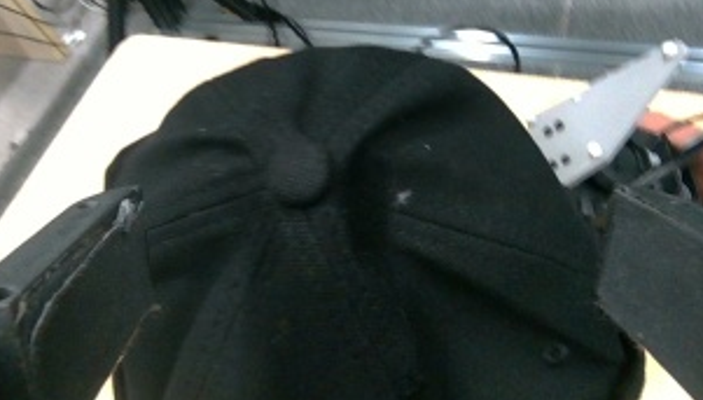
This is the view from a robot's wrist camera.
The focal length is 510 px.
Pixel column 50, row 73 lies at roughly 1.489 m from the camera.
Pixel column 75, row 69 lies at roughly 1.475 m from the camera.
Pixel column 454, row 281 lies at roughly 0.145 m from the camera.
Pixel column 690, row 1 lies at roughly 1.193 m from the camera.
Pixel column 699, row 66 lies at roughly 1.116 m from the camera.
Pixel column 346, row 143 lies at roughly 0.126 m from the camera.
